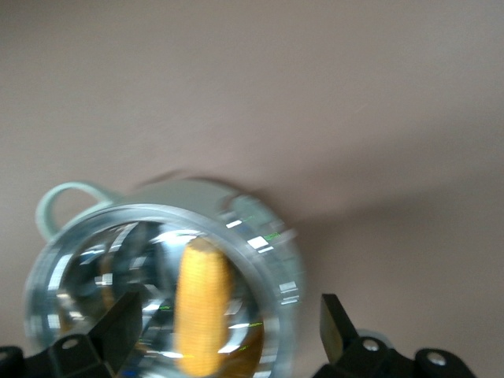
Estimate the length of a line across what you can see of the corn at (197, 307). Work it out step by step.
Real size ≈ 4.7 cm
Edge pixels: (175, 305), (227, 310)
Size in the image = √((227 − 175)² + (310 − 305)²) = 52 px
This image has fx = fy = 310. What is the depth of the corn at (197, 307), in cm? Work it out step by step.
Depth = focal length × real size ÷ size in the image = 310 × 4.7 ÷ 52 = 28.0 cm
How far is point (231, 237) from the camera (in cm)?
24.8
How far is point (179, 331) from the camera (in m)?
0.278
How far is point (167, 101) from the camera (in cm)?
35.9
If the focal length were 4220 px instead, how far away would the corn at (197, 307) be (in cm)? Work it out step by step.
Depth = focal length × real size ÷ size in the image = 4220 × 4.7 ÷ 52 = 381.4 cm
